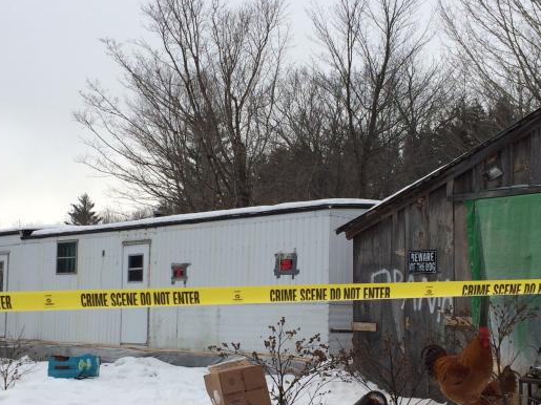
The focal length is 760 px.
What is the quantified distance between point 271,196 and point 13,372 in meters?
16.5

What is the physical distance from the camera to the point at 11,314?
676 inches

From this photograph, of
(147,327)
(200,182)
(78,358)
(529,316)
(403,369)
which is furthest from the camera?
(200,182)

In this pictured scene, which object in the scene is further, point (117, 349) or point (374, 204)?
point (117, 349)

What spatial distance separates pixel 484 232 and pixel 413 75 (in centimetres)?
1815

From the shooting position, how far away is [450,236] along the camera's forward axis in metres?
10.2

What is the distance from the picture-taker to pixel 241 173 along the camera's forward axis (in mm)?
26847

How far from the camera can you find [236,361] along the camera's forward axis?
914cm

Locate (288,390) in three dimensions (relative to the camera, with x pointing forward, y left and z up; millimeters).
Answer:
(9268, -220, -2334)

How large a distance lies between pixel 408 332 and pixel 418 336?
18cm

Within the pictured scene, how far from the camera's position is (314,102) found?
94.9ft

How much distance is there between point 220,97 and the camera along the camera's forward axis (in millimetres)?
27220

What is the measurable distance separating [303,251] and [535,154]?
14.3 feet

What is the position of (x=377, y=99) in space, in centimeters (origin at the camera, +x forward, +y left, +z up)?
(2735, -380, 365)

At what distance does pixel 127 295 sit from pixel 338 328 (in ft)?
17.0

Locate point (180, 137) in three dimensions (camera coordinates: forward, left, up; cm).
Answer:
(2709, 320, 226)

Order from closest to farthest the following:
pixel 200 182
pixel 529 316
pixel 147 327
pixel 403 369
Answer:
pixel 529 316, pixel 403 369, pixel 147 327, pixel 200 182

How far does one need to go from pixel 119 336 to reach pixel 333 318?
528 centimetres

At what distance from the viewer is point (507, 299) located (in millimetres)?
9185

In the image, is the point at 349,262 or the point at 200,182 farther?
the point at 200,182

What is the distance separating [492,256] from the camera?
9665mm

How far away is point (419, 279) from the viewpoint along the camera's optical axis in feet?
34.2
